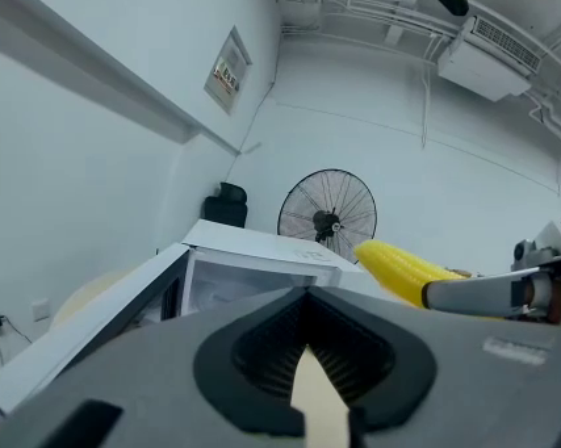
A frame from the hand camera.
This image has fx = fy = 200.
- Estimate the real-world distance between the surface at 267,167 and the fan at 327,213. Give it in m. Just the number.
= 0.83
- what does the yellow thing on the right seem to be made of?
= it looks like it's made of smooth plastic.
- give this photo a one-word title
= workshop
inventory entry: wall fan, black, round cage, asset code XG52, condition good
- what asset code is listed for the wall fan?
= it's XG52
- The surface at 334,109 — depth (m)? Just the number.
= 1.72
- How far is the surface at 334,109 to the surface at 226,292 (m)? Just the number.
= 1.88
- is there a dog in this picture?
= no, there's no dog
- depth from camera for the surface at 419,153
Give it in m. Just the number.
= 1.62
